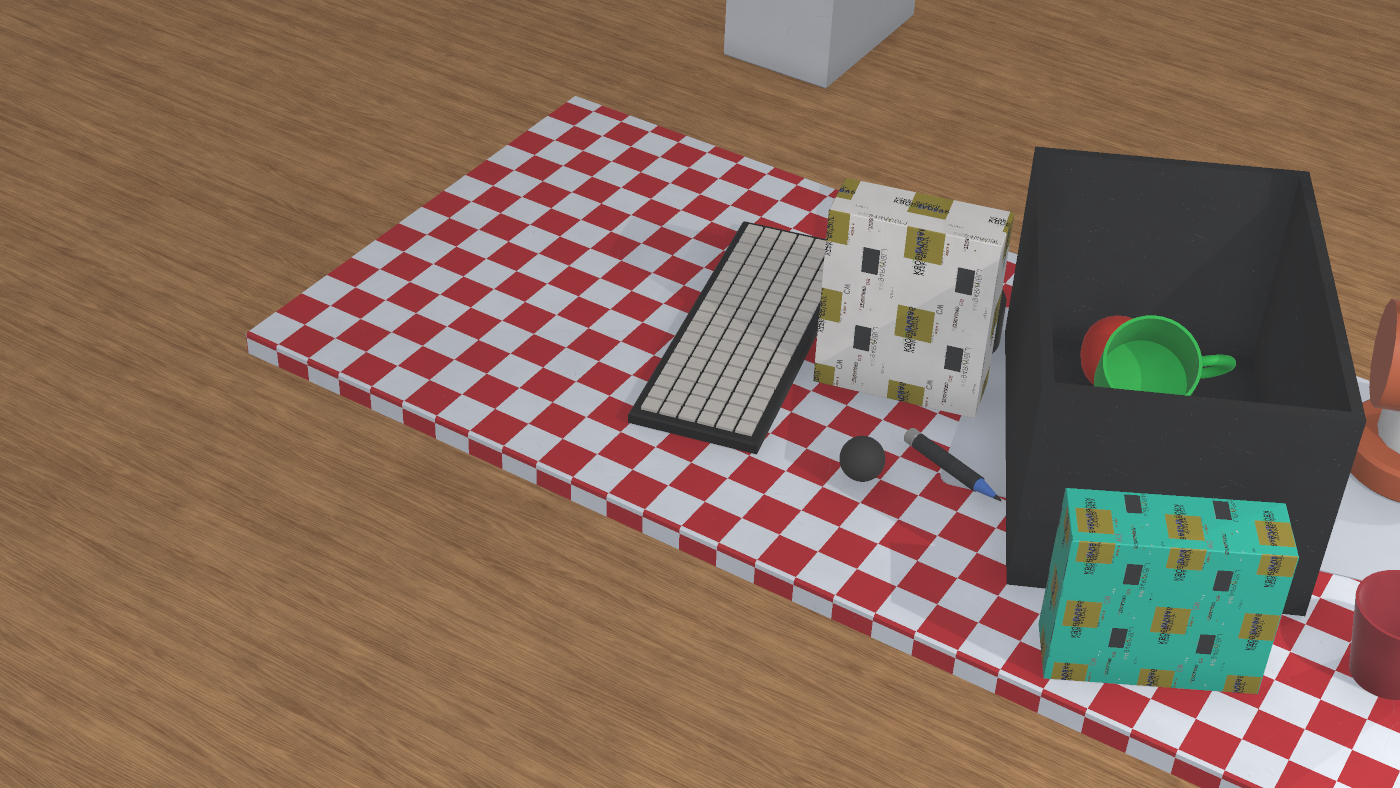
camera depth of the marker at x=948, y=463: 1.9 m
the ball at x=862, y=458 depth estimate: 1.8 m
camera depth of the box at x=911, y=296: 1.9 m
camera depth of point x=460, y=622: 2.6 m
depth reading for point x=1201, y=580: 1.6 m
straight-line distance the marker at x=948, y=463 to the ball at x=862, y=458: 0.1 m
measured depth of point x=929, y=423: 1.9 m
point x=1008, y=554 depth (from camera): 1.8 m
